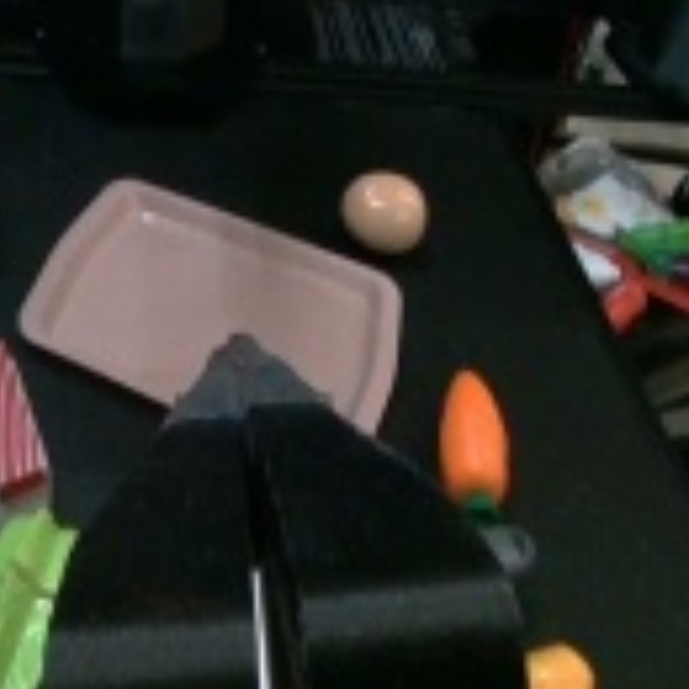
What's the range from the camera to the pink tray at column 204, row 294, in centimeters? 50 cm
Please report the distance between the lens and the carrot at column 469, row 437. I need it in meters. 0.44 m
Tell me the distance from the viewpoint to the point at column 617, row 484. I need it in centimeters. 48 cm
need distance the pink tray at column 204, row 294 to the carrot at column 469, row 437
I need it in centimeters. 17 cm
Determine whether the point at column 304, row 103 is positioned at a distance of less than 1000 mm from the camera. Yep
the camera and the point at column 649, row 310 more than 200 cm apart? Nope
